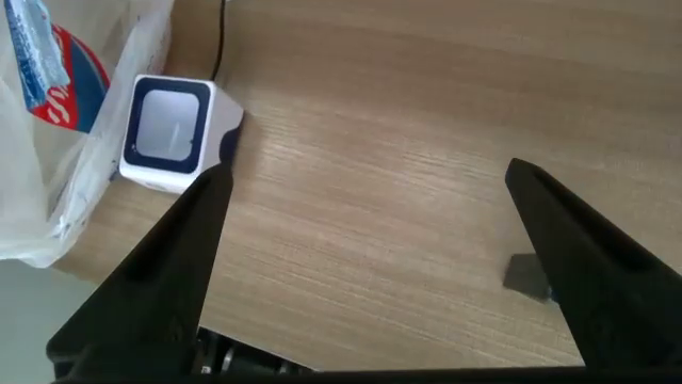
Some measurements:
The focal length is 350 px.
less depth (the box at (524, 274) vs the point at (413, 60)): the box at (524, 274)
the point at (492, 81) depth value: 36.3 centimeters
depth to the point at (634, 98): 34.0 centimeters
